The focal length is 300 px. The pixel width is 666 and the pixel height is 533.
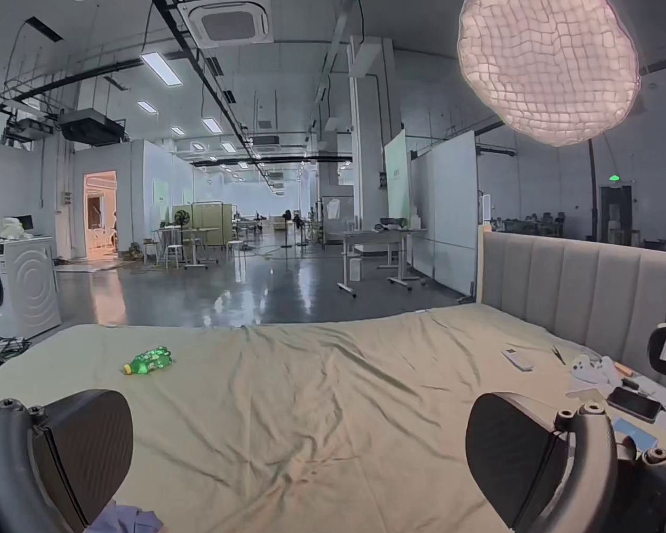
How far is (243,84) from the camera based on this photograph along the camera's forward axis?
22.075 feet

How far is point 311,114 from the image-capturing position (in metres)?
7.442

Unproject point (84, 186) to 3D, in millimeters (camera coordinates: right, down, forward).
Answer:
(-6066, -1908, 5477)

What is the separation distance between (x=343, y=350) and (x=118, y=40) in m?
6.704

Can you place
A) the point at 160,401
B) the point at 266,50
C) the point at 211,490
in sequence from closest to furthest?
the point at 211,490, the point at 160,401, the point at 266,50

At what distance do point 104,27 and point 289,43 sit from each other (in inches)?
160.73

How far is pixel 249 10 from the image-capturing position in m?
2.402

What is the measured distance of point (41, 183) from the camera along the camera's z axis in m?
4.601

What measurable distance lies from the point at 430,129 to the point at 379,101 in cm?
198.1

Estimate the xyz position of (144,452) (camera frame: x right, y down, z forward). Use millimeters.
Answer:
(-361, 381, 445)

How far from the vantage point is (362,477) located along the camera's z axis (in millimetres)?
450

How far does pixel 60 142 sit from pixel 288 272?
6511 millimetres

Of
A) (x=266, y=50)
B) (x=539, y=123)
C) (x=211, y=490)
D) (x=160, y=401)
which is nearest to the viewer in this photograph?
(x=211, y=490)

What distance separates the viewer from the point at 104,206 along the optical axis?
5.849m

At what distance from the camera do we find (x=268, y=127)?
24.163ft

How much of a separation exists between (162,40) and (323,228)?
17.654 feet

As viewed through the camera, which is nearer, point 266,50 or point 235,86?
point 266,50

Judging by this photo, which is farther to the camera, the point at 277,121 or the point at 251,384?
the point at 277,121

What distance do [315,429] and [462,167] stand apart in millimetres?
3176

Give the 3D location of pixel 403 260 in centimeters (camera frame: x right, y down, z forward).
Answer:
(101.2, -7.9, 424.2)

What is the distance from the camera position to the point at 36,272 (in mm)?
1703

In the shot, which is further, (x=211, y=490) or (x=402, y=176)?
(x=402, y=176)

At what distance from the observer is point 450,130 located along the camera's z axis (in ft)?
24.206
